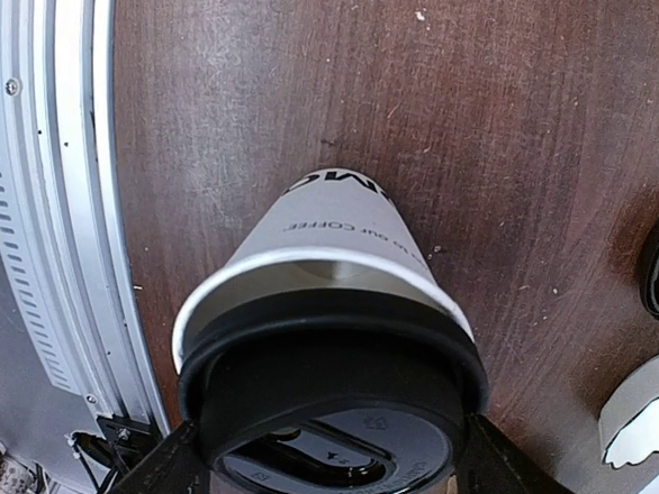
Depth of the surface at (270, 405) from the viewer? (Unit: meters) Roughly is fine.

0.07 m

Which is closer to the camera if you compare the surface at (432, 447) and the surface at (292, 55)?

the surface at (432, 447)

Kindly provide the distance between the surface at (270, 405) and the surface at (292, 55). (Unit: meters) Roughly is fine.

0.15 m

What's the z-distance of the surface at (434, 456) from the camera? (Unit: meters) Roughly is fine.

0.09 m

